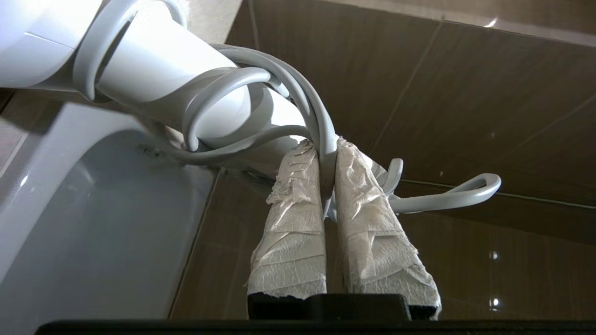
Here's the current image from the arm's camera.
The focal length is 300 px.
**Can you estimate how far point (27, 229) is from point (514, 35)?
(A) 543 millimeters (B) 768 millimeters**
B

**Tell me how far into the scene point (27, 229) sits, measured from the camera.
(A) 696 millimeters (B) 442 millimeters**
B

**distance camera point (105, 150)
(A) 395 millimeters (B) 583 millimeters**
B

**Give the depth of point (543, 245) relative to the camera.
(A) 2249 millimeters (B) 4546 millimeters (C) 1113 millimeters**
C

